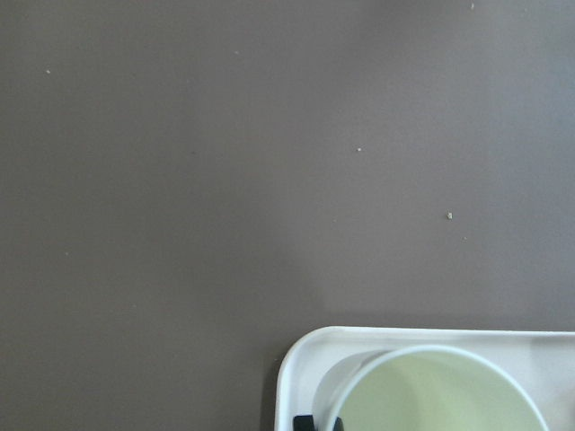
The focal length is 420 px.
The z-distance from the camera to the surface at <57, 145> is 252 millimeters.
Depth-wise, of the surface at <172, 79> and the surface at <454, 72>, the nearer is the surface at <172, 79>.
The image puts the surface at <69, 129> at a depth of 255 millimeters.
Relative to the camera, the surface at <343, 109> sits at a depth of 293 millimeters.
